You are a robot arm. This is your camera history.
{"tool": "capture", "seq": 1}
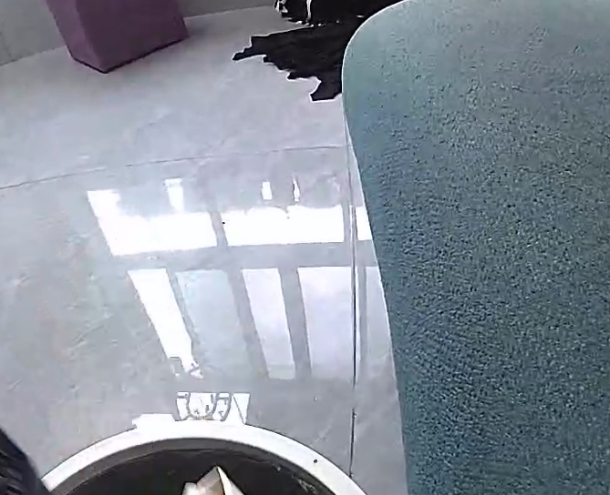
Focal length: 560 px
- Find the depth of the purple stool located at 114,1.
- About 144.1 cm
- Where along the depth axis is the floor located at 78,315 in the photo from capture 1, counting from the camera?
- About 79.0 cm
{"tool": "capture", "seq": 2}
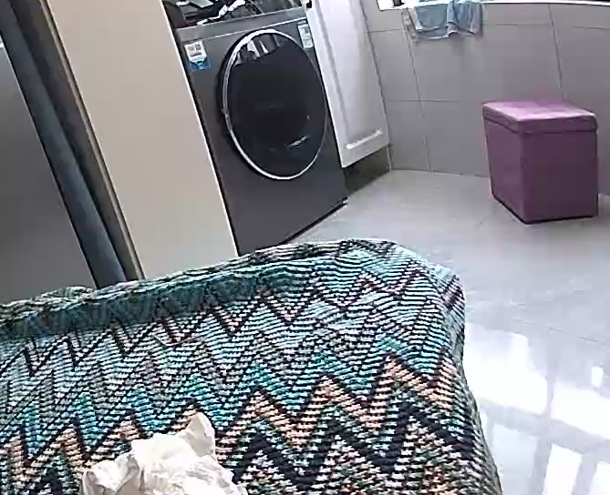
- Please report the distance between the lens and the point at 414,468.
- About 26.6 cm
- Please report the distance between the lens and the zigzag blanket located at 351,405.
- About 32.2 cm
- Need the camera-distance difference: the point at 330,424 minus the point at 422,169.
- About -204.2 cm
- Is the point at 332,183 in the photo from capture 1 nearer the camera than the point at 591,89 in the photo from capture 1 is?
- No
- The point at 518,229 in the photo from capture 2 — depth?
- About 170.1 cm
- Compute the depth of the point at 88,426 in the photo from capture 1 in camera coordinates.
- About 63.4 cm
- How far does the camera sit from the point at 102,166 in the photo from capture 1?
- About 111.8 cm
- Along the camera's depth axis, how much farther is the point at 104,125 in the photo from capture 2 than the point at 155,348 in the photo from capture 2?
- About 77.2 cm
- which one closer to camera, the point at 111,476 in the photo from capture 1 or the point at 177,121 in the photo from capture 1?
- The point at 111,476 in the photo from capture 1
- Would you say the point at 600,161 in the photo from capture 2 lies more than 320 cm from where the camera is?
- No
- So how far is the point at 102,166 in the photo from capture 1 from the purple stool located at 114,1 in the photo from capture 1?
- About 64.4 cm
